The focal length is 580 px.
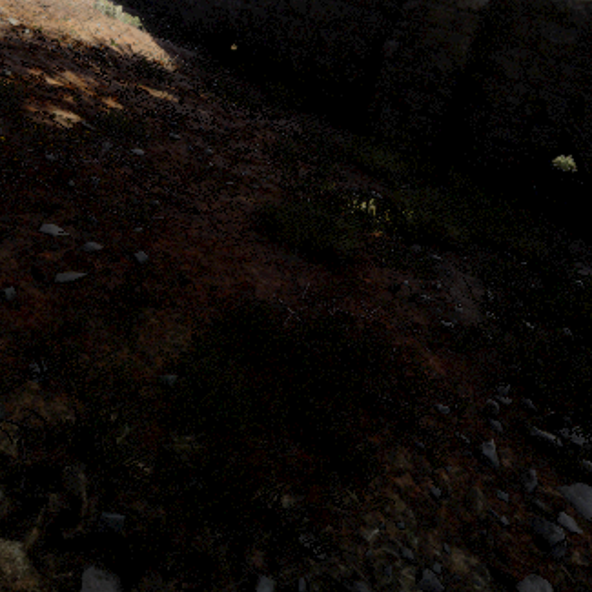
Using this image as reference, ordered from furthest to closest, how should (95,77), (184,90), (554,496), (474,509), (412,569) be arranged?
(184,90)
(95,77)
(554,496)
(474,509)
(412,569)

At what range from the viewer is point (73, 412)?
7.87 feet

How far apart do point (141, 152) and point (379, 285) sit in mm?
2300

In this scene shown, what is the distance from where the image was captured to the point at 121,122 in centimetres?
503

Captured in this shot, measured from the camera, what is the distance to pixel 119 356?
2.75 metres

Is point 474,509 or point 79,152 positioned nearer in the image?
point 474,509

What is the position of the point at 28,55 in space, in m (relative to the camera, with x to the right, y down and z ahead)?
(-2.59, -2.35, 5.56)

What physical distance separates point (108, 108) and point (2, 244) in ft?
9.21

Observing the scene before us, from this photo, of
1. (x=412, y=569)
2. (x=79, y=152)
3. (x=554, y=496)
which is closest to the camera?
(x=412, y=569)

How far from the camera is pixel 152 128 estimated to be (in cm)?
560

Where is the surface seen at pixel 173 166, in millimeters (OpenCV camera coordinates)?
(-1030, -1125, 4934)

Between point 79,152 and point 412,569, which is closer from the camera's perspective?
point 412,569

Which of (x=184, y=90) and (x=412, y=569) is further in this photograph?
(x=184, y=90)

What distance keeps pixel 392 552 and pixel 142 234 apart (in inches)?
93.5

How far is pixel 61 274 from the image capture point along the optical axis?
306cm

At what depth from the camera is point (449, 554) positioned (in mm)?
2408

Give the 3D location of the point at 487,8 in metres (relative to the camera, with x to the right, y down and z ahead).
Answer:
(2.83, -4.27, 7.87)

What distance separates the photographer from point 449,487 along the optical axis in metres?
2.73

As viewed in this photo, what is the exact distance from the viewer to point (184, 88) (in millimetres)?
7542

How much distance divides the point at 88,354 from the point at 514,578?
1.96 meters

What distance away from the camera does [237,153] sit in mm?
5816

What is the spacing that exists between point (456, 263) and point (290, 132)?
120 inches

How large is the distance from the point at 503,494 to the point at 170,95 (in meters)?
5.78
